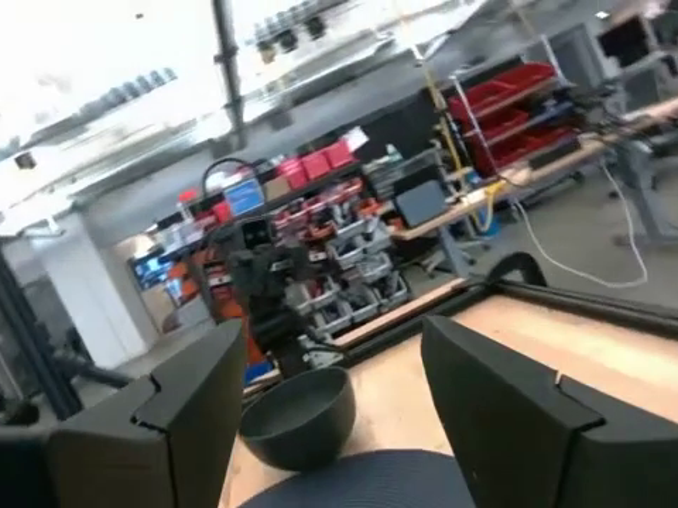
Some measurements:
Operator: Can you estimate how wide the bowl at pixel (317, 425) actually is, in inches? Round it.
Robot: 5 in.
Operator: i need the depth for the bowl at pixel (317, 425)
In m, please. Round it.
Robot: 0.48 m.
